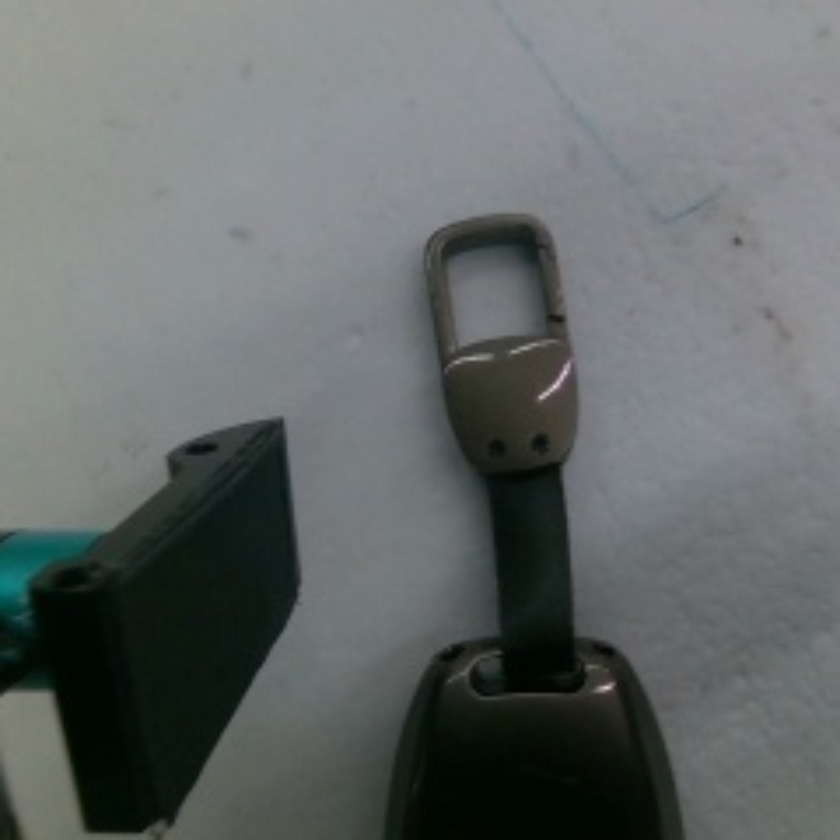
**Between the dark metallic key fob and the clasp, what's closest to the camera?**
The nearer one is the dark metallic key fob.

**Compute the norm of the vector from the dark metallic key fob at (533, 743) to the clasp at (495, 292).**
Approximately 2.8 in.

**Could you tell me the width of the clasp?**
0.8 in, roughly.

